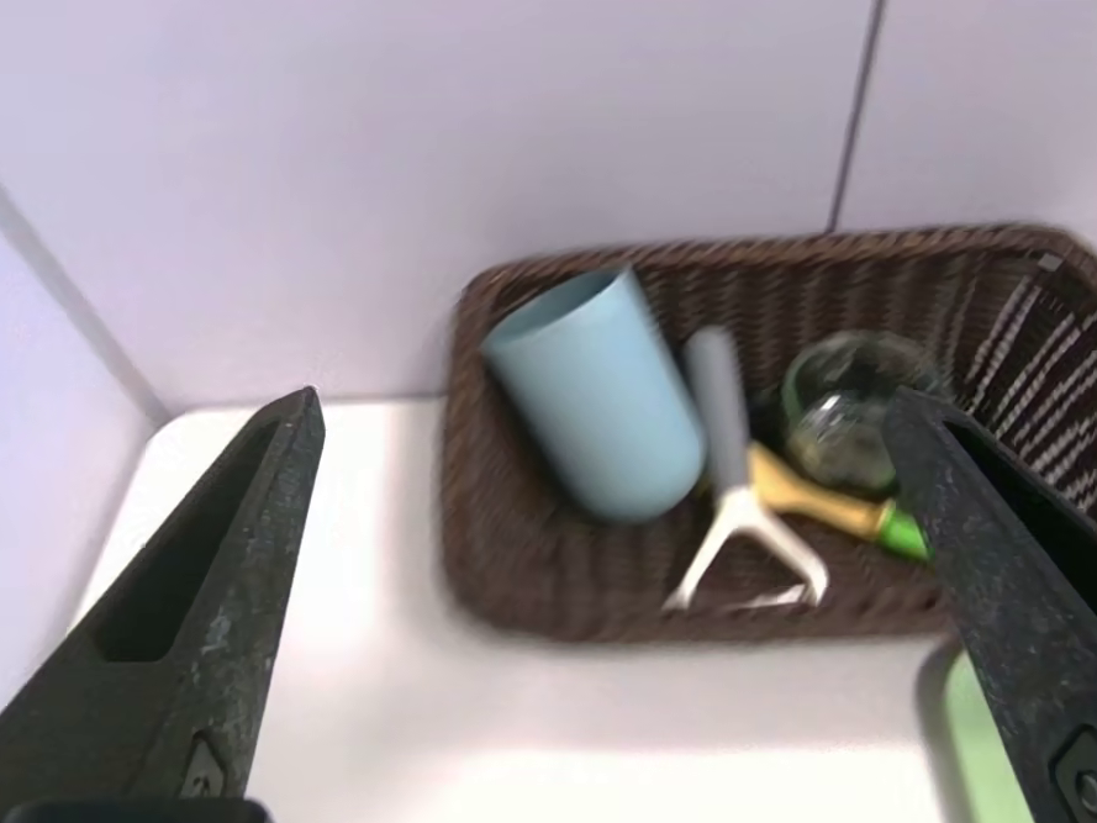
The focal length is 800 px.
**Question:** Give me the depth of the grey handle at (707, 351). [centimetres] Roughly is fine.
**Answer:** 40 centimetres

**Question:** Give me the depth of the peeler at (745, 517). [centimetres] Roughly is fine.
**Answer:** 37 centimetres

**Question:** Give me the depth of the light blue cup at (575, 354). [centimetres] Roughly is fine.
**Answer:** 34 centimetres

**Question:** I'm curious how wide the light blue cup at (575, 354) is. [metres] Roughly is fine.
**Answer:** 0.07 metres

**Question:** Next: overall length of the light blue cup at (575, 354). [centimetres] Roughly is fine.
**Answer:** 12 centimetres

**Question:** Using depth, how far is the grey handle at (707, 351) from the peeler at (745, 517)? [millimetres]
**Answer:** 85 millimetres

